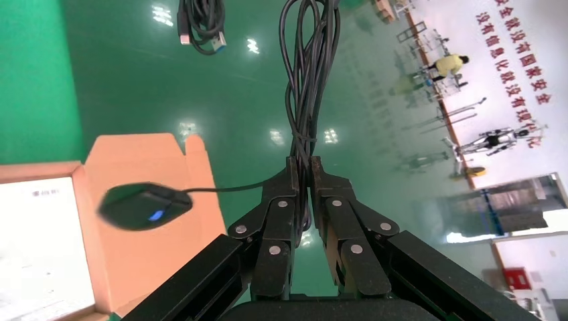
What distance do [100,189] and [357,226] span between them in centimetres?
46.6

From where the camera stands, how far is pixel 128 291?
0.432 m

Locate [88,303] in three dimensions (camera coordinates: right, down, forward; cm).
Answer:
(-29.6, 21.0, 43.4)

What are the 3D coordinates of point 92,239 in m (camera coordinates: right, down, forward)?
(-0.290, 0.114, 0.435)

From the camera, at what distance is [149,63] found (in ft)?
2.145

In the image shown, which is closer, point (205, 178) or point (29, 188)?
point (29, 188)

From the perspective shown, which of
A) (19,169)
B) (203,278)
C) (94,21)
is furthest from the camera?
(94,21)

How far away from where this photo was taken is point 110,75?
57.8 centimetres

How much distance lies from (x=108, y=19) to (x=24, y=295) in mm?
531

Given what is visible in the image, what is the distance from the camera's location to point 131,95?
0.599 metres

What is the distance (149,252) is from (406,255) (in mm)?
475

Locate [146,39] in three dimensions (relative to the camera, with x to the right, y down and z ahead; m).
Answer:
(-0.322, -0.288, 0.668)

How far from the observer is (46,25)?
52.1 cm

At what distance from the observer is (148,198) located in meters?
0.494

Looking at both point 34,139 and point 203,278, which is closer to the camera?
point 203,278

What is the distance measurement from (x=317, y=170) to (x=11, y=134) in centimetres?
52.4

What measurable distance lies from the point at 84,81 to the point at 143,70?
0.129m

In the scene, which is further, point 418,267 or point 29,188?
point 29,188

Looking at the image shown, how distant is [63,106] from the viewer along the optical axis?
50.0 centimetres

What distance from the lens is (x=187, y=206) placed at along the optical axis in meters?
0.543

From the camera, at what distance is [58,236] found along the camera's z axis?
0.432 meters

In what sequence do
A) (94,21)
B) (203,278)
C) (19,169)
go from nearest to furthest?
(203,278)
(19,169)
(94,21)

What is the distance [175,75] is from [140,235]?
1.314ft
